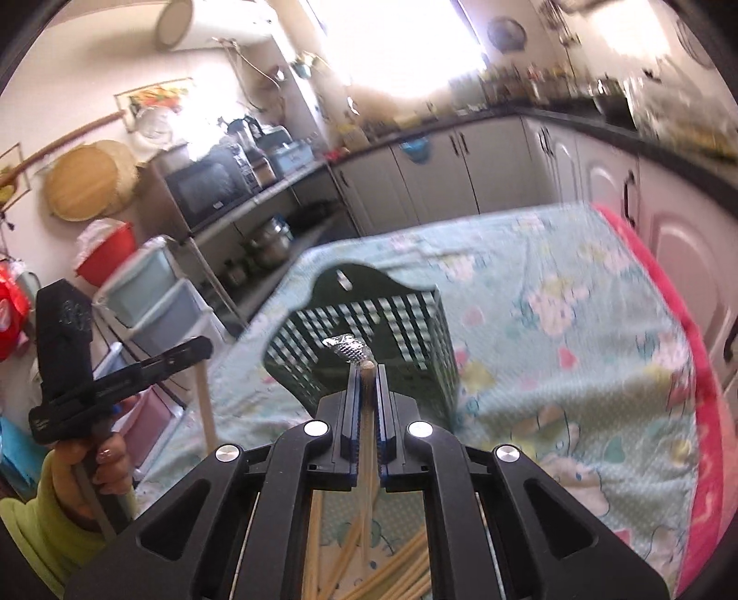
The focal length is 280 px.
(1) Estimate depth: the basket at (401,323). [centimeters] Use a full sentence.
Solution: The range from the camera to the basket at (401,323) is 26.9 cm.
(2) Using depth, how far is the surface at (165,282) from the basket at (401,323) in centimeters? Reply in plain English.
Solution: Straight-line distance, the surface at (165,282) to the basket at (401,323): 92.6 cm.
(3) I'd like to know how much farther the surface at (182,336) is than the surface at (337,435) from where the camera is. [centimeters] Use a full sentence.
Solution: The additional distance from the camera to the surface at (182,336), beyond the surface at (337,435), is 77.3 cm.
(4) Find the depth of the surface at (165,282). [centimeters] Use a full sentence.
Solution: The depth of the surface at (165,282) is 81.1 cm.
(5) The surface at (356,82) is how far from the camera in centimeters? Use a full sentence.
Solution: From the viewpoint of this photo, the surface at (356,82) is 176.2 cm away.
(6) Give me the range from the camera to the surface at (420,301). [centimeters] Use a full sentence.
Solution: The camera depth at the surface at (420,301) is 25.6 cm.
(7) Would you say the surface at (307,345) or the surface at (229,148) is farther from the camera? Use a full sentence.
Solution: Of the pair the surface at (307,345) and the surface at (229,148), the one farther out is the surface at (229,148).
